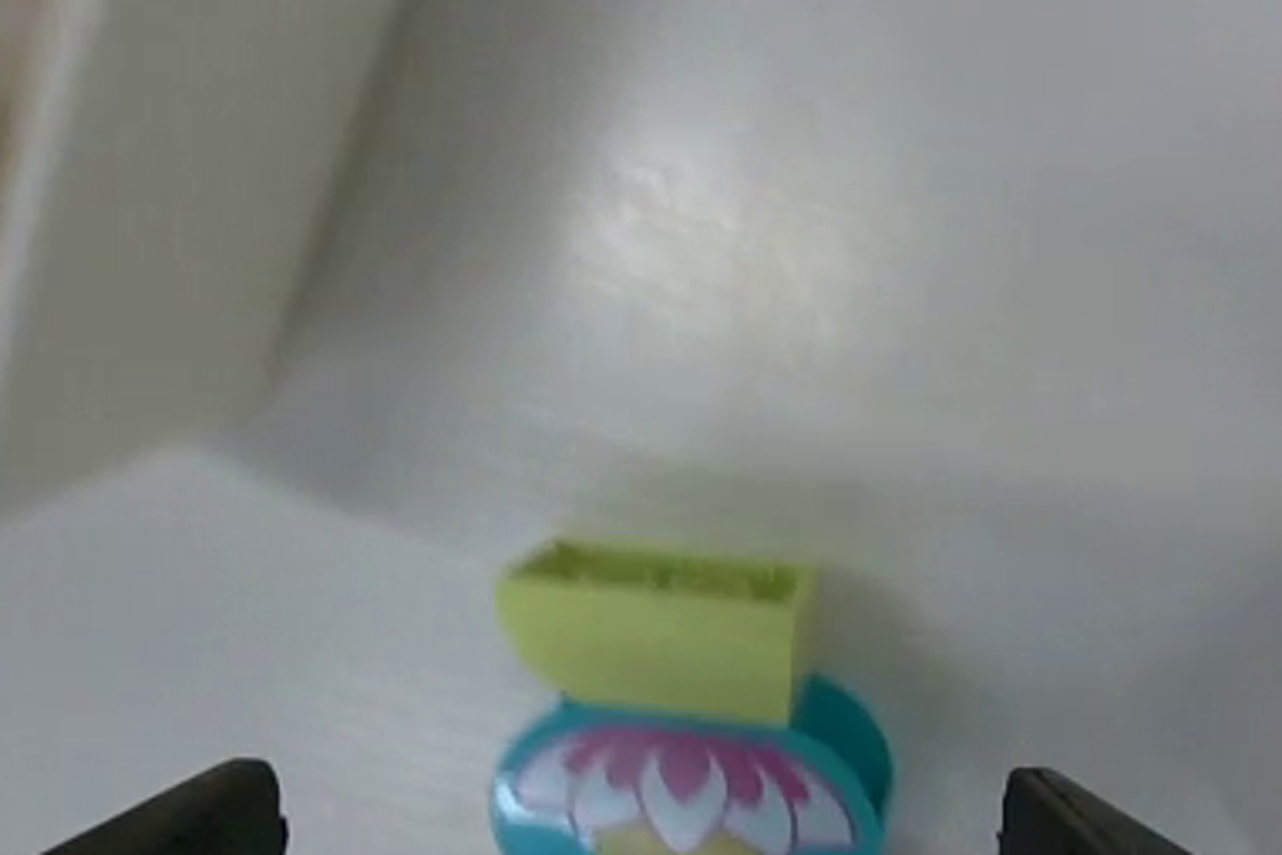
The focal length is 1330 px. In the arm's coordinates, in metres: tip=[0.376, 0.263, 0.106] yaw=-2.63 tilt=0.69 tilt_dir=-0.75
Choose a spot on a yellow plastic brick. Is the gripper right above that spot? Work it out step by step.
Yellow plastic brick: pixel (630, 627)
Spot straight below the gripper: (739, 675)
Error right in the image ≈ -0.017 m
Error up in the image ≈ 0.007 m
Image right, in the arm's axes = (cos(yaw), sin(yaw)) = (cos(-2.63), sin(-2.63)) = (-0.872, -0.490)
Image up, in the arm's axes = (-sin(yaw), cos(yaw)) = (0.490, -0.872)
Move = error right · image right + error up · image up = -0.017 · (-0.872, -0.490) + 0.007 · (0.490, -0.872) = (0.018, 0.002) m
New position = tip + move = (0.376, 0.263) + (0.018, 0.002) = (0.394, 0.265) m
Length of the move = √(0.018² + 0.002²) = 0.018 m
Lined up (within 0.02 m)? 0.018 < 0.02, so yes
